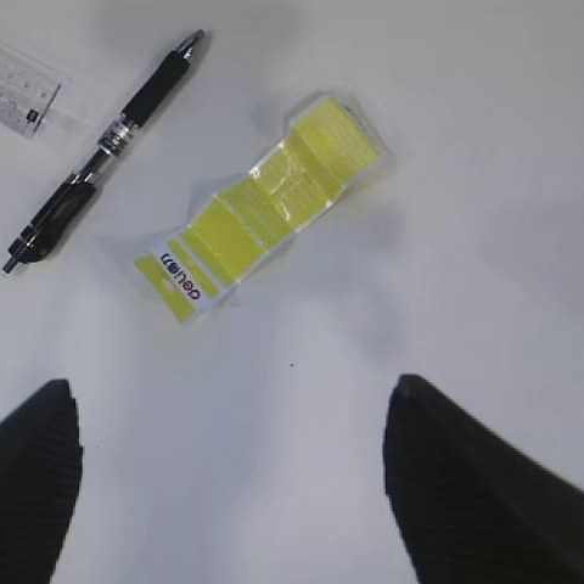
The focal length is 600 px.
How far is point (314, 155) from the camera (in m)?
0.26
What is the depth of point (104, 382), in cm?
28.7
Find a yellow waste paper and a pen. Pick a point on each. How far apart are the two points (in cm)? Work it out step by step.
Yellow waste paper: pixel (330, 149), depth ≈ 25.8 cm
Pen: pixel (45, 230), depth ≈ 28.3 cm
Difference in the image plane ≈ 13.5 cm
Depth difference = 28.3 - 25.8 = 2.5 cm
Distance = √(difference in the image plane² + depth difference²) = √(13.5² + 2.5²) = 13.7 cm
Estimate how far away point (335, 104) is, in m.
0.26
